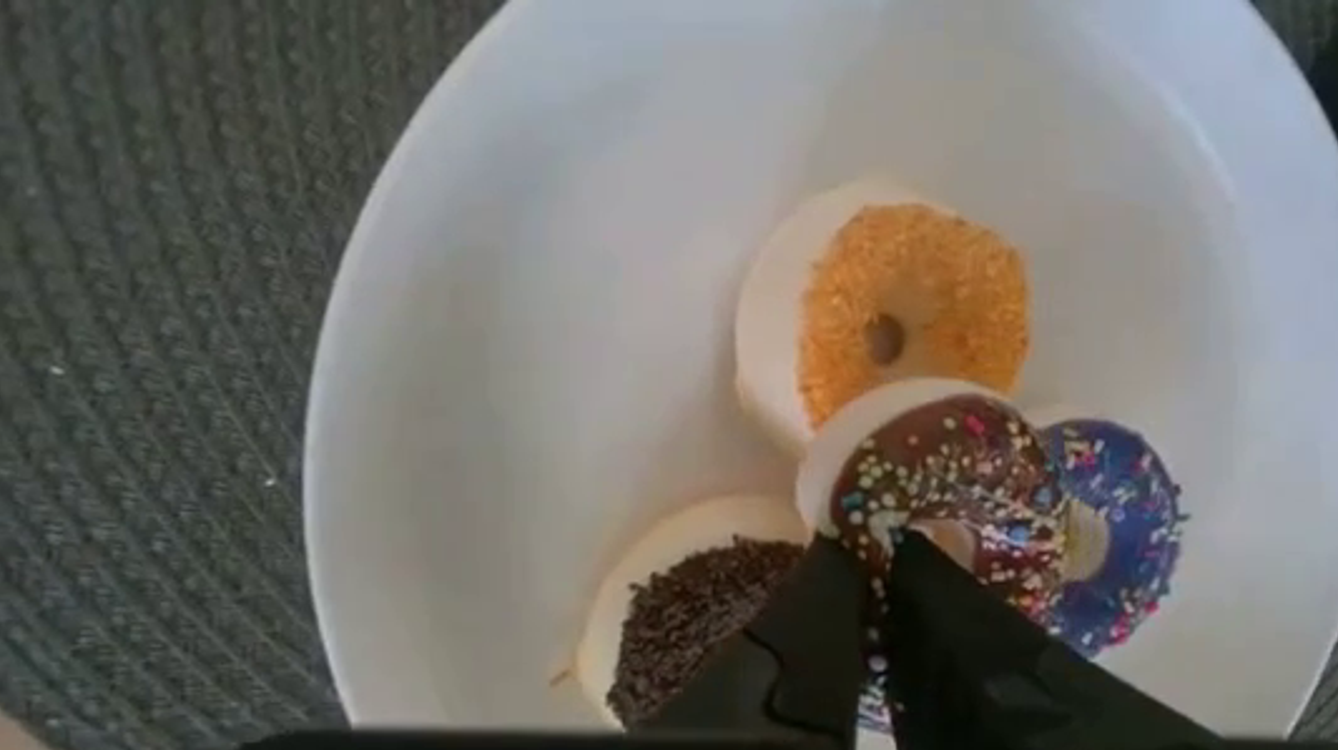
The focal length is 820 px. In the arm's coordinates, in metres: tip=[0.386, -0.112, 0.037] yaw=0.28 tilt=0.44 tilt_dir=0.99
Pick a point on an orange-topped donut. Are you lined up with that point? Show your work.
Orange-topped donut: at (909, 312)
Going straight down, the gripper lands at: (764, 535)
Offset right in the picture: about 0.015 m
Offset up in the picture: about 0.038 m
Picture right, in the arm's axes = (cos(yaw), sin(yaw)) = (cos(0.28), sin(0.28)) = (0.961, 0.276)
Picture up, in the arm's axes = (-sin(yaw), cos(yaw)) = (-0.276, 0.961)
Move = offset right * picture right + offset up * picture up = 0.015 * (0.961, 0.276) + 0.038 * (-0.276, 0.961) = (0.004, 0.041) m
New position = tip + move = (0.386, -0.112) + (0.004, 0.041) = (0.390, -0.071) m
Distance to move = sqrt(0.004^2 + 0.041^2) = 0.041 m
Lined up (within 0.02 m)? 0.041 >= 0.02, so no
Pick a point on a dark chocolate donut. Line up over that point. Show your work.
Dark chocolate donut: at (689, 615)
Going straight down, the gripper lands at: (764, 535)
Offset right in the picture: about -0.019 m
Offset up in the picture: about -0.008 m
Picture right, in the arm's axes = (cos(yaw), sin(yaw)) = (cos(0.28), sin(0.28)) = (0.961, 0.276)
Picture up, in the arm's axes = (-sin(yaw), cos(yaw)) = (-0.276, 0.961)
Move = offset right * picture right + offset up * picture up = -0.019 * (0.961, 0.276) + (-0.008) * (-0.276, 0.961) = (-0.016, -0.013) m
New position = tip + move = (0.386, -0.112) + (-0.016, -0.013) = (0.370, -0.125) m
Distance to move = sqrt((-0.016)^2 + (-0.013)^2) = 0.021 m
Lined up before the move (within 0.02 m)? 0.021 >= 0.02, so no
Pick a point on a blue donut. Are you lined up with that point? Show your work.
Blue donut: at (1115, 533)
Going straight down, the gripper lands at: (764, 535)
Offset right in the picture: about 0.060 m
Offset up in the picture: about 0.000 m
Picture right, in the arm's axes = (cos(yaw), sin(yaw)) = (cos(0.28), sin(0.28)) = (0.961, 0.276)
Picture up, in the arm's axes = (-sin(yaw), cos(yaw)) = (-0.276, 0.961)
Move = offset right * picture right + offset up * picture up = 0.060 * (0.961, 0.276) + 0.000 * (-0.276, 0.961) = (0.058, 0.017) m
New position = tip + move = (0.386, -0.112) + (0.058, 0.017) = (0.444, -0.095) m
Distance to move = sqrt(0.058^2 + 0.017^2) = 0.060 m
Lined up (within 0.02 m)? 0.060 >= 0.02, so no
